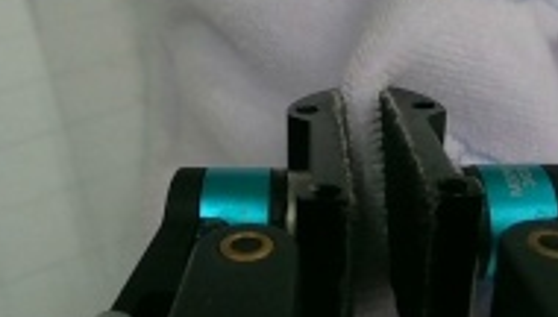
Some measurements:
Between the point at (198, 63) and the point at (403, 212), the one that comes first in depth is the point at (403, 212).
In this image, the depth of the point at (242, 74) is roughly 15.8 centimetres.
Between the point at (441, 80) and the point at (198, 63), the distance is 6.6 centimetres.
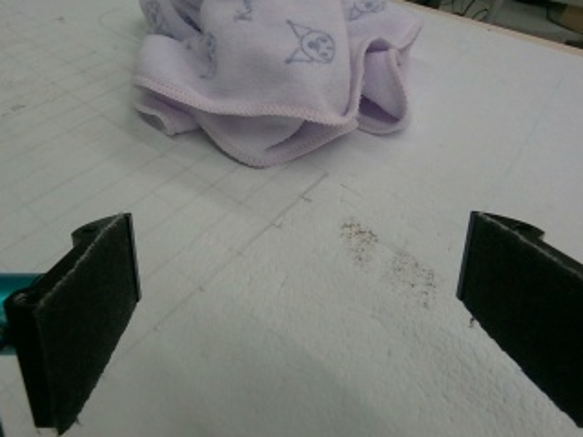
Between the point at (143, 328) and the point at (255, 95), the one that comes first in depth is the point at (143, 328).
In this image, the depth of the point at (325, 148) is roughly 23.0 centimetres.
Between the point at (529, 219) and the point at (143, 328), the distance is 18.7 centimetres.
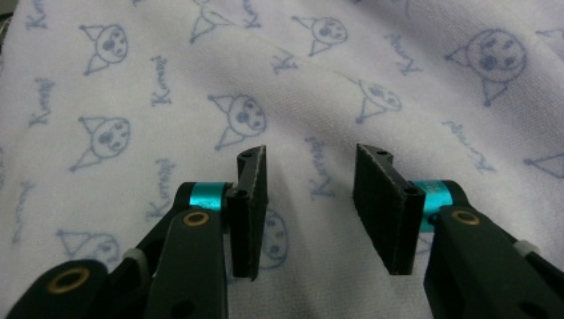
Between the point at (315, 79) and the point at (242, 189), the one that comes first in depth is the point at (242, 189).
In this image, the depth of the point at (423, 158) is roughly 13.3 centimetres.
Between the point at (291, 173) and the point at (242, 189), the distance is 6.6 centimetres.
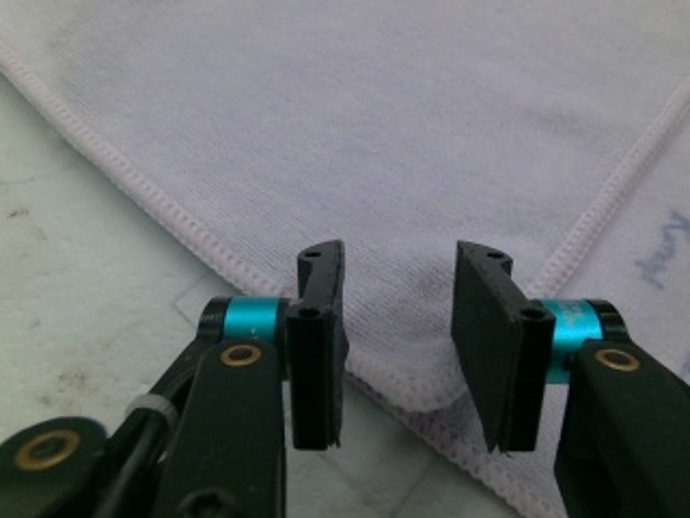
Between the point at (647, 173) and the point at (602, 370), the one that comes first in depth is the point at (602, 370).
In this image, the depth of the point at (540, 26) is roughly 17.4 centimetres.
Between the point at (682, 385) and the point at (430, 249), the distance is 5.8 centimetres.
